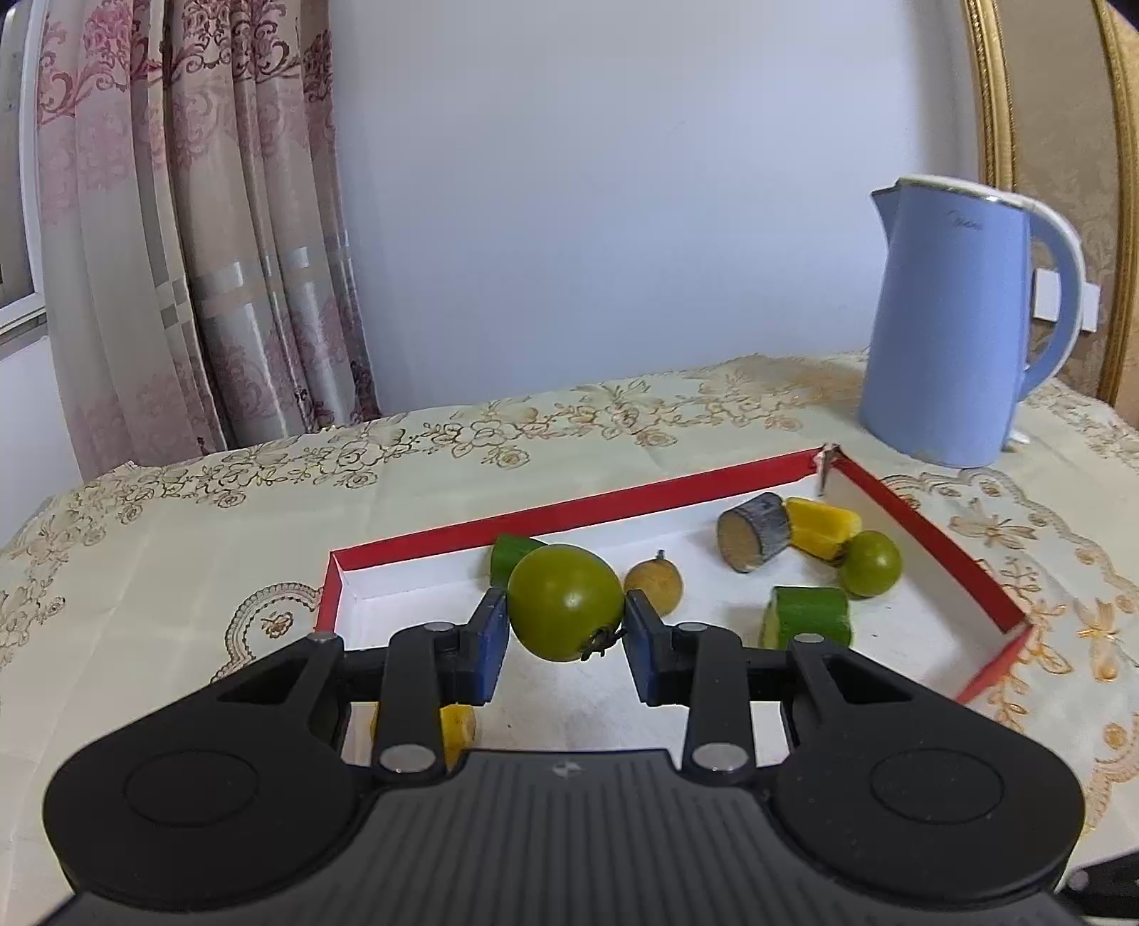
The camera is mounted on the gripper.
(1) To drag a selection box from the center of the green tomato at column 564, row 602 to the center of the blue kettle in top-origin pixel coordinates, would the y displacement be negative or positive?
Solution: Negative.
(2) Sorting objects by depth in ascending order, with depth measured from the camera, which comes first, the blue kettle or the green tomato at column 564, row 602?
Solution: The green tomato.
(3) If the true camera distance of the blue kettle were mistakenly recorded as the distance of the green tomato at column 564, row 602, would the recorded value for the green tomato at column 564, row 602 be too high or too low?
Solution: Too high.
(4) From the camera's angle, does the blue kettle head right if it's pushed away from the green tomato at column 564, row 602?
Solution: Yes.
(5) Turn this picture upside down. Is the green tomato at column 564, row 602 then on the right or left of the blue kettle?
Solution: Right.
